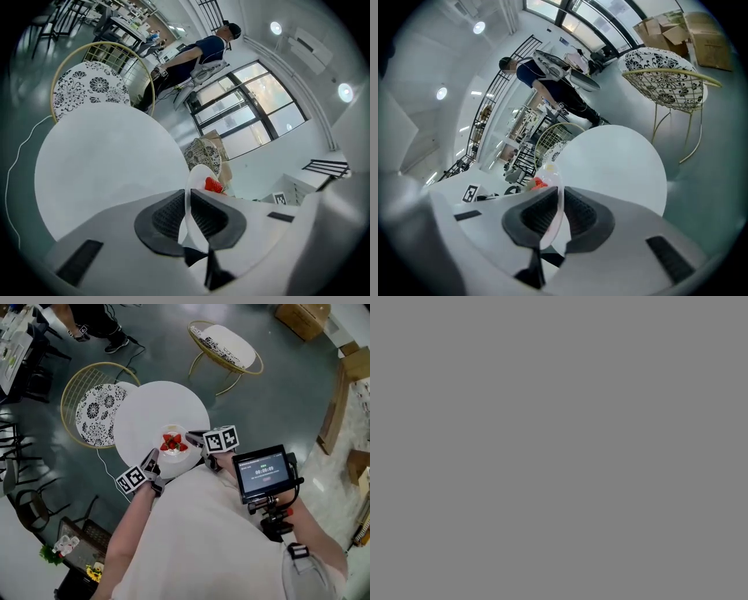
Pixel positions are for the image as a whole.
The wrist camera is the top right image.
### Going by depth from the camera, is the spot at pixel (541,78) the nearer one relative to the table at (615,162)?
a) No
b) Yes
a)

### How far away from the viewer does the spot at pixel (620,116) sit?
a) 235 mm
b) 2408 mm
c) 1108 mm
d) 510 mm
c)

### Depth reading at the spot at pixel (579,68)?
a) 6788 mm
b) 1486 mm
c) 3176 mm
c)

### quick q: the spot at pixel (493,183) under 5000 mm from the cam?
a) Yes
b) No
a)

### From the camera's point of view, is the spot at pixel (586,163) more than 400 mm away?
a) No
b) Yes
a)

